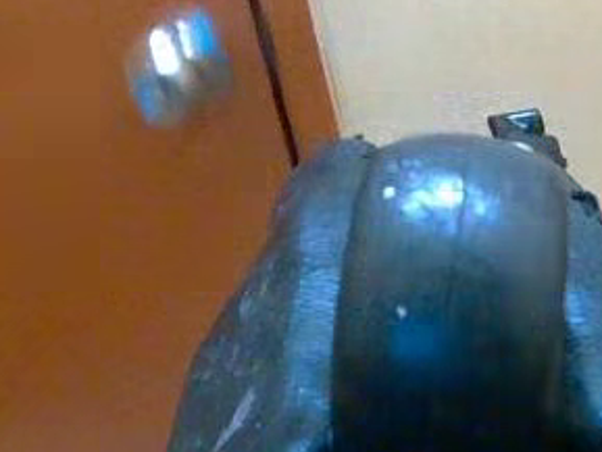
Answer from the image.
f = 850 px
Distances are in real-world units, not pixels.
Q: need distance the point at (259, 94) to the point at (588, 34)
A: 245 millimetres.
Q: need distance the point at (482, 28) to the point at (342, 73)
A: 106 millimetres.
Q: need distance the point at (328, 161) to the point at (340, 319)
A: 21 millimetres.
Q: Tell me the distance from the viewpoint to the point at (328, 161).
A: 80 millimetres.
Q: camera to the point at (482, 28) distance pls
A: 535 millimetres.
